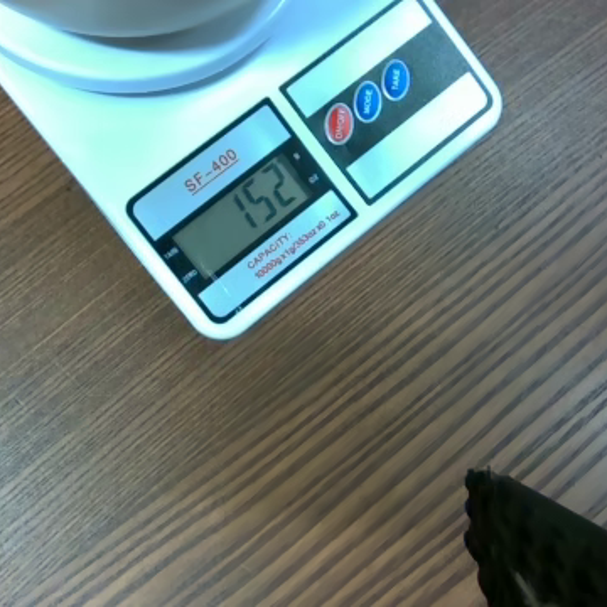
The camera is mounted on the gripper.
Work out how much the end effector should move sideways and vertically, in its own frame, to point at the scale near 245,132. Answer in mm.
7 right; 41 up
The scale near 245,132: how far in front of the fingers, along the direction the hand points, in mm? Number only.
137
